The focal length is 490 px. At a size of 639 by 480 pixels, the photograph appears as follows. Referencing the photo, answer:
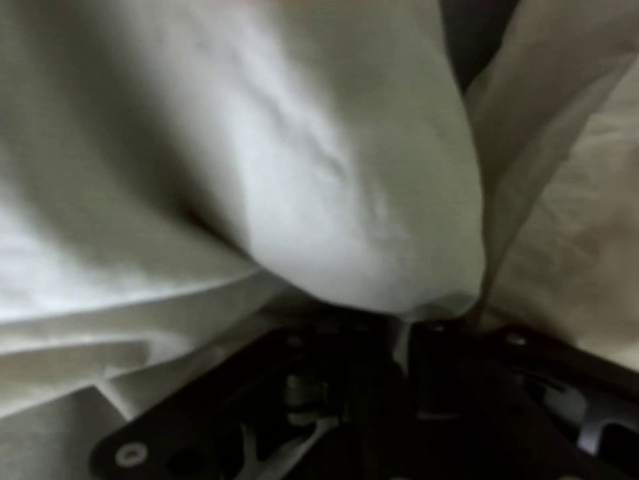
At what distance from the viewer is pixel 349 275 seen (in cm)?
10.7

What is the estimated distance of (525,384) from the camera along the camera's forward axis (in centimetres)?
11.8

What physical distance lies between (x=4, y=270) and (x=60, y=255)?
1.0 cm

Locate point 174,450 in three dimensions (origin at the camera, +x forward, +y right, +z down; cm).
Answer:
(8.3, -2.5, 3.6)

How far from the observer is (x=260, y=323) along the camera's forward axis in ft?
0.420

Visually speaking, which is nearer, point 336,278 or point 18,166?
point 18,166

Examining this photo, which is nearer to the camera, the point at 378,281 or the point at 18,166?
the point at 18,166

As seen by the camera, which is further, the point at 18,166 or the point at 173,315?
the point at 173,315

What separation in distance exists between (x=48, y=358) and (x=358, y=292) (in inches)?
2.69

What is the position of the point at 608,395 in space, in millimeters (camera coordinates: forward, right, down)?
(105, 59, 32)

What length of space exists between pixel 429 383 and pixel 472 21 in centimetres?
10.9

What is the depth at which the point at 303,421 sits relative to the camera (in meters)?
0.123

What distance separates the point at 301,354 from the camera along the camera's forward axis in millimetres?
114

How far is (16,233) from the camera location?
82 millimetres

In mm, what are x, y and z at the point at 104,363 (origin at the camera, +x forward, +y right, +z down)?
(104, -47, 27)

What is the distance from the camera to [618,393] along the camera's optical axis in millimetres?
105

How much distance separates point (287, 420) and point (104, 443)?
50 mm

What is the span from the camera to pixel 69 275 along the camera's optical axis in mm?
87

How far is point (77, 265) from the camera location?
0.286ft

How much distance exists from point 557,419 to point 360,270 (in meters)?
0.056

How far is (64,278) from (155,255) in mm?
17
